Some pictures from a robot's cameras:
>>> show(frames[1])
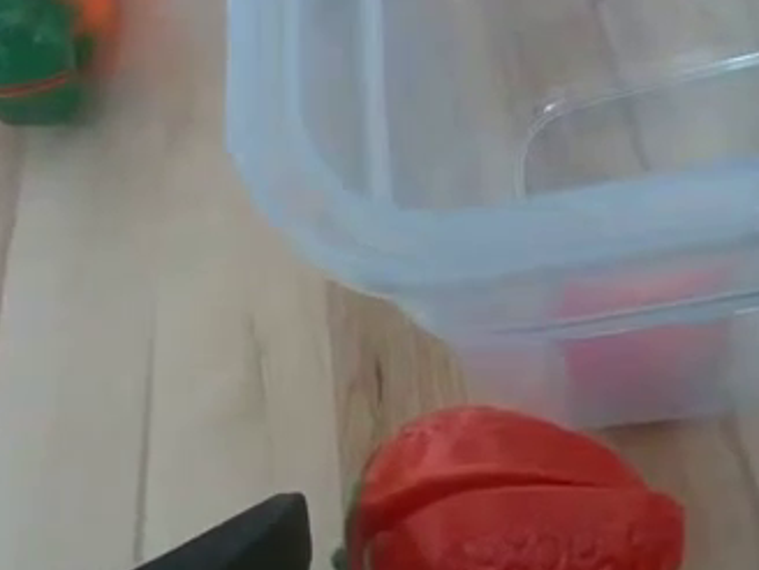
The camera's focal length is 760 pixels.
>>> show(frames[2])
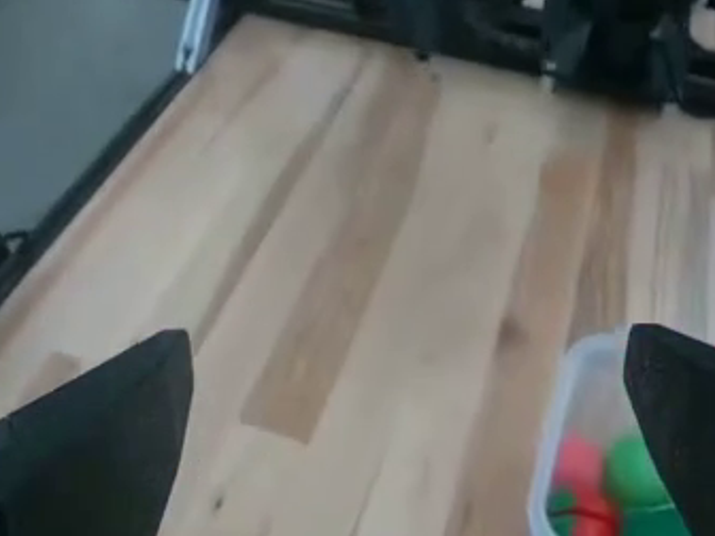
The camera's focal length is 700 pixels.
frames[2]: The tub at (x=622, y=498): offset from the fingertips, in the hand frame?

right: 5.1 in, down: 7.6 in, forward: 7.3 in

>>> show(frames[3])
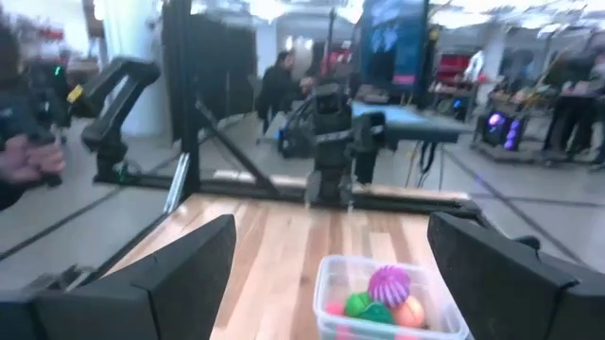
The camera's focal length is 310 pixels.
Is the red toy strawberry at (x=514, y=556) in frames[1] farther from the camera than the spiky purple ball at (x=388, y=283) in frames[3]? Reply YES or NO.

NO

